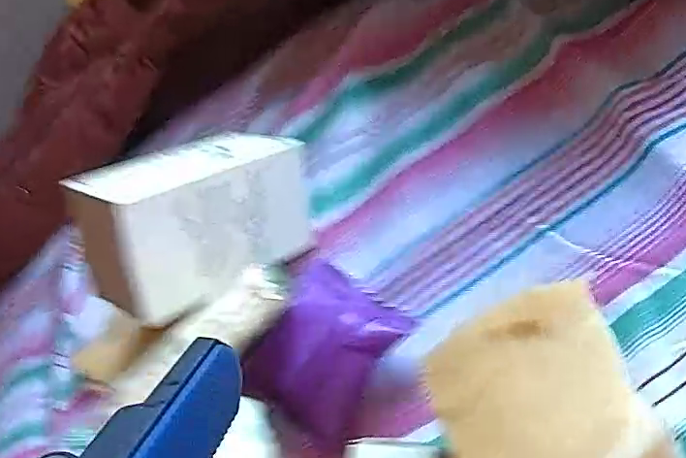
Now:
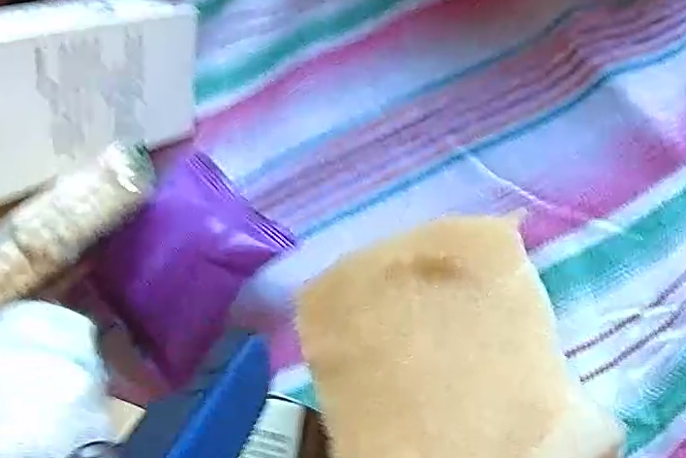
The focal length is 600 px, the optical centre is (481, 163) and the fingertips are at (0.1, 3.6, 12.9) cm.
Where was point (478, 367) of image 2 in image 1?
[562, 398]
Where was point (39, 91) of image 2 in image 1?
[183, 230]
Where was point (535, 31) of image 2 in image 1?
[588, 115]
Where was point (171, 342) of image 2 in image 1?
[322, 416]
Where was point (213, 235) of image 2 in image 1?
[347, 326]
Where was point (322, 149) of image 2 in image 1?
[428, 244]
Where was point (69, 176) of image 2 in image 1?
[221, 295]
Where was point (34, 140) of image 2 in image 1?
[184, 268]
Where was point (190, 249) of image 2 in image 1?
[329, 341]
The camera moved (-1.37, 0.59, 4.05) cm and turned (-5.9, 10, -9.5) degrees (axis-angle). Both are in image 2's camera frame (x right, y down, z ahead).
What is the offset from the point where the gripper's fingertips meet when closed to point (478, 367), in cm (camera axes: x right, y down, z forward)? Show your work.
Same point in image 1: (562, 398)
Lens distortion: large, but it mostly cancels out here
Without the rotation = (562, 398) rotated by (5.9, -10, 9.5) degrees = (423, 330)
Disparity in x = 423 - 478 = -55 px
Pixels from centre = 423 - 481 = -58 px
Depth = (focal length × move right - pixels from centre × move ahead) / disparity = (600 × (-1.37) - (-58) × 4.05) / (-55) = (-822 - (-234.9)) / (-55) = -587.1 / (-55) = 10.7 cm
Right of the camera ≈ 0.0 cm
Down from the camera ≈ 3.8 cm
From the fingertips = (right, down, depth) - fingertips = (0.0, 3.8, 10.7) - (0.1, 3.6, 12.9) = (-0.1, 0.2, -2.2) cm
If I closed now, would that point be between the fingertips? yes
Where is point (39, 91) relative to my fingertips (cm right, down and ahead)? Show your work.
Same point in image 1: (183, 230)
Lens distortion: too large to triangulate
Depth ≈ 15.6 cm
Right of the camera ≈ -14.5 cm
Down from the camera ≈ -2.3 cm
From the fingertips = (right, down, depth) - fingertips = (-14.5, -2.3, 15.6) - (0.1, 3.6, 12.9) = (-14.6, -5.9, 2.7) cm
If I closed now, would that point be between the fingertips? no
